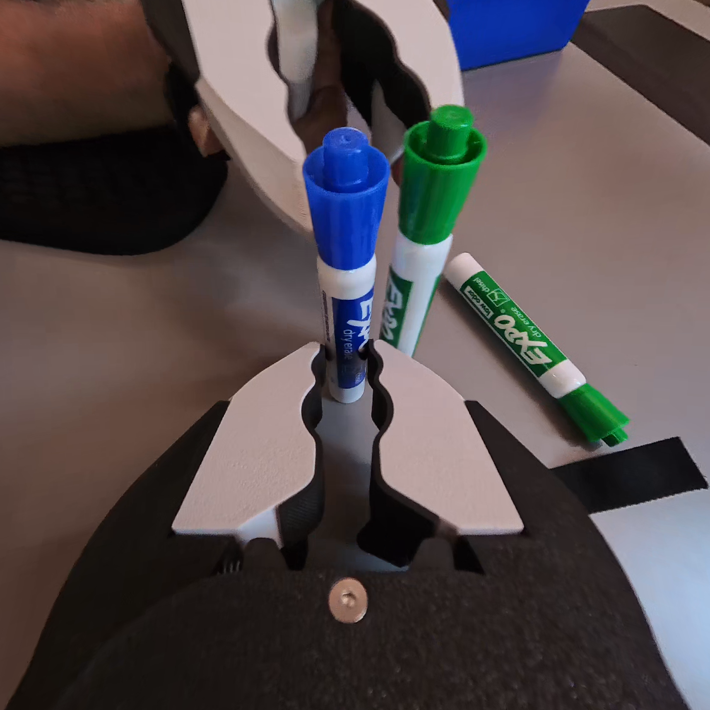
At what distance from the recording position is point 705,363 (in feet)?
0.597

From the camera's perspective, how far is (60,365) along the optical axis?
17.8 centimetres

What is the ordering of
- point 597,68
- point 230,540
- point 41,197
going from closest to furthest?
point 230,540 → point 41,197 → point 597,68

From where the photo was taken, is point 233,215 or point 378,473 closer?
point 378,473

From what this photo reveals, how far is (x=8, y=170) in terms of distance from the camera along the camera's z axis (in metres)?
0.229

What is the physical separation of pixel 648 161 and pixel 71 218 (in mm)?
414

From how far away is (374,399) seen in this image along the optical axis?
4.16 inches

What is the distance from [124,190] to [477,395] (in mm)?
255

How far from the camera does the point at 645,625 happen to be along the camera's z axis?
5.0cm

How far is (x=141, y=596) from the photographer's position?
0.051 m

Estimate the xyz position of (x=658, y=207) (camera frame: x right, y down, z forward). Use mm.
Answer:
(213, -102, 243)

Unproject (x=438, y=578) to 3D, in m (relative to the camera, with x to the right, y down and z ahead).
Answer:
(0.013, 0.035, 0.051)

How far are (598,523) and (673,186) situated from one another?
0.846 ft

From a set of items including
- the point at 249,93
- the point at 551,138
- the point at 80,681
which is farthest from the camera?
the point at 551,138

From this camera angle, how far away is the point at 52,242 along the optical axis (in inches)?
8.52

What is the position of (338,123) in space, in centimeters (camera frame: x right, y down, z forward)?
(-0.9, -11.6, 17.3)

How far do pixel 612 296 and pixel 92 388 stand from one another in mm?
298

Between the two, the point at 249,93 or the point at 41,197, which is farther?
the point at 41,197

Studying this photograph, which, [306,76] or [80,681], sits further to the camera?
[306,76]

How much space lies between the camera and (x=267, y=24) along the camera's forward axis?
0.109m

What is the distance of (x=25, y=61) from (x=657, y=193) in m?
0.419

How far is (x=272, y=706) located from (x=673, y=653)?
16.7cm

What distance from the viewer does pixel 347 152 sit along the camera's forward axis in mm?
66
